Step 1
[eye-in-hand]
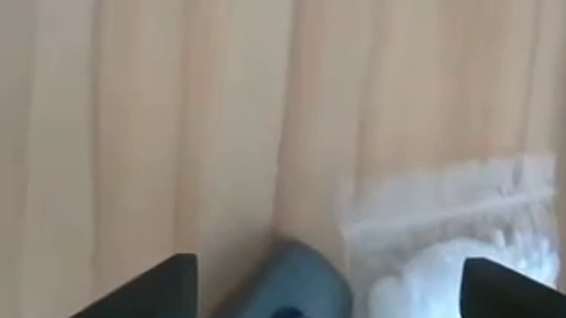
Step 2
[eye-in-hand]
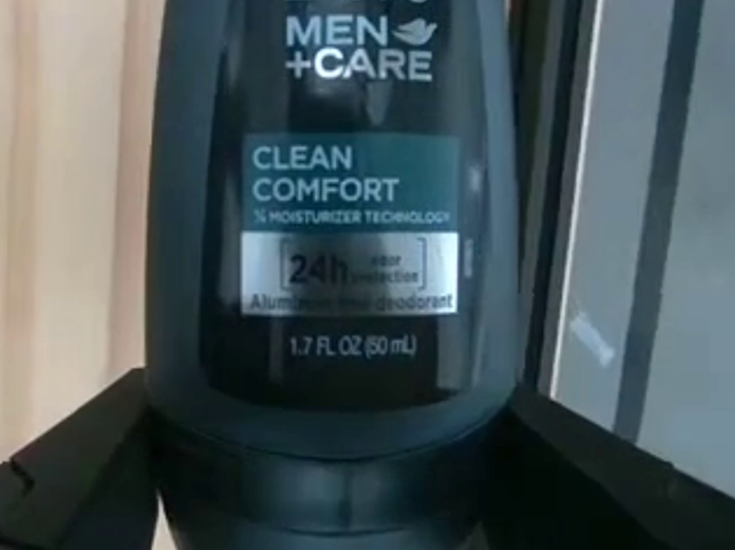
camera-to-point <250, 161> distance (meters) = 0.082
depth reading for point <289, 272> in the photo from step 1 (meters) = 0.165
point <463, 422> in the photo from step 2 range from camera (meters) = 0.091
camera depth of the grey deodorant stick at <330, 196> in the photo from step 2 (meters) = 0.083
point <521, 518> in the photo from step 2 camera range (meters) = 0.089
